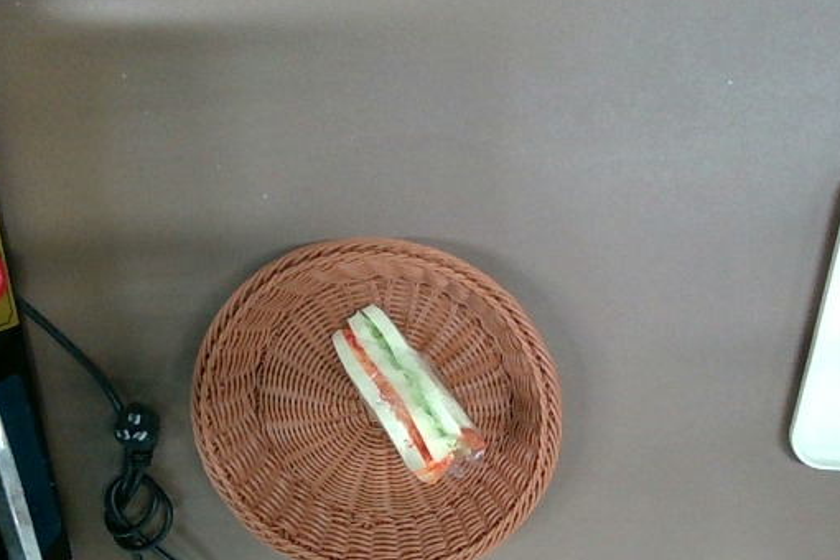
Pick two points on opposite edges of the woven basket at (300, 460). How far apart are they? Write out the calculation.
Real size ≈ 29.0 cm
Edge pixels: (191, 410), (559, 410)
Size in pixels = 559 − 191 = 368 px
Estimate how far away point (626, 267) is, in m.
0.52
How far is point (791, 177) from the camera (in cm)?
50.0
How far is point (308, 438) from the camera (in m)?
0.55
